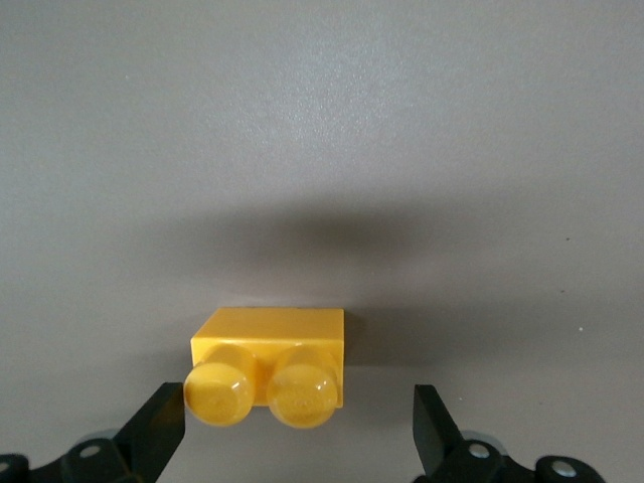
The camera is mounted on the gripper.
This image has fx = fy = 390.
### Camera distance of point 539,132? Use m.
0.172m

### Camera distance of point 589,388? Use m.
0.193m

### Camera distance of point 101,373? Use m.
0.199m

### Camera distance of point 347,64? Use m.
0.169m

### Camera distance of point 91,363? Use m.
0.198m

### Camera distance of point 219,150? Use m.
0.177m

